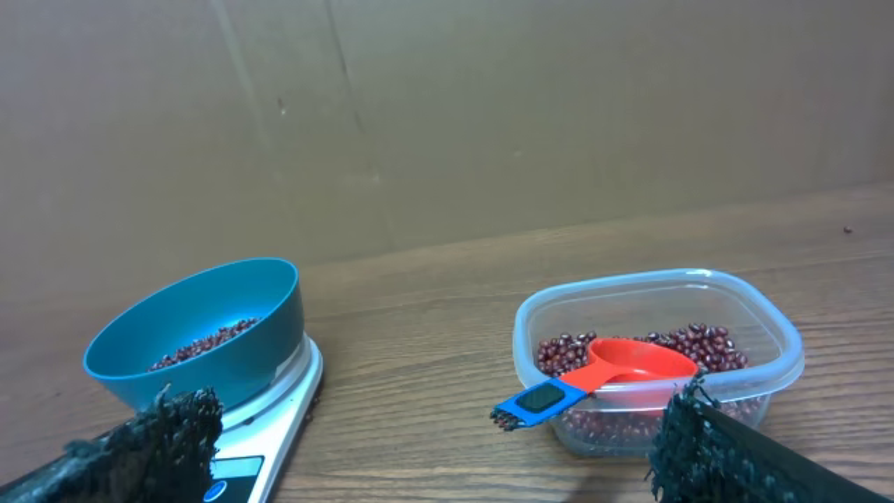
Of the scoop at pixel column 625, row 361 and the bowl at pixel column 246, row 288, which is nearer to your fingertips? -> the scoop
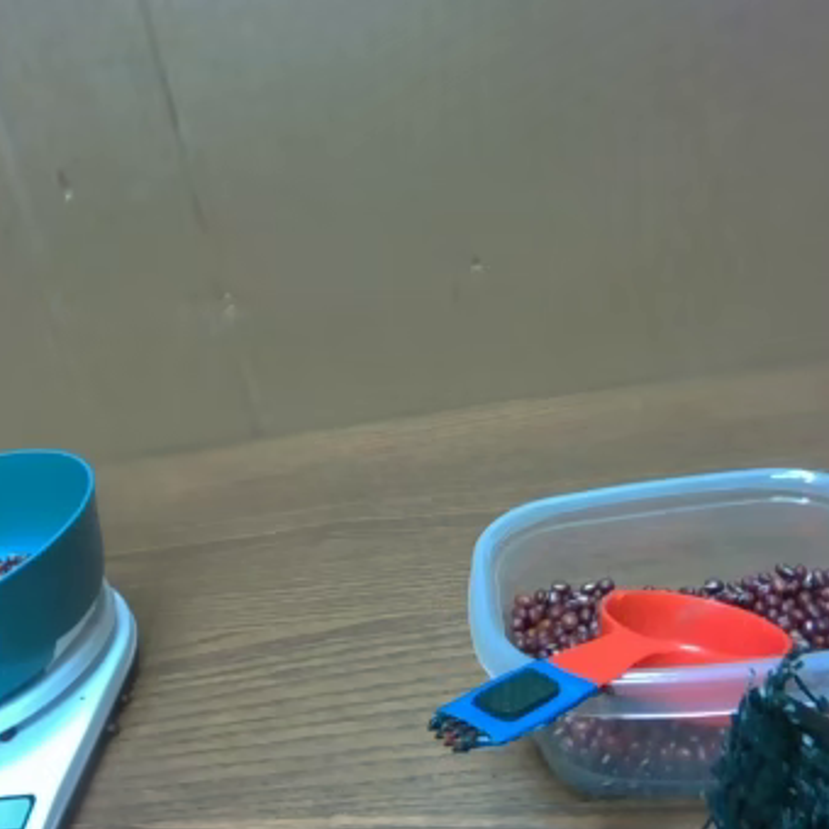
Of the bowl at pixel column 3, row 503 and the white scale at pixel column 30, row 742, which is nearer to your fingertips? -> the white scale
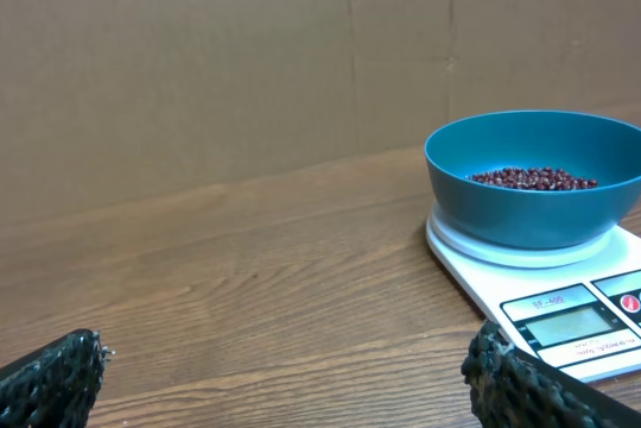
Of the white scale at pixel column 575, row 301 and the bowl at pixel column 590, row 144, which is nearer to your fingertips? -> the white scale
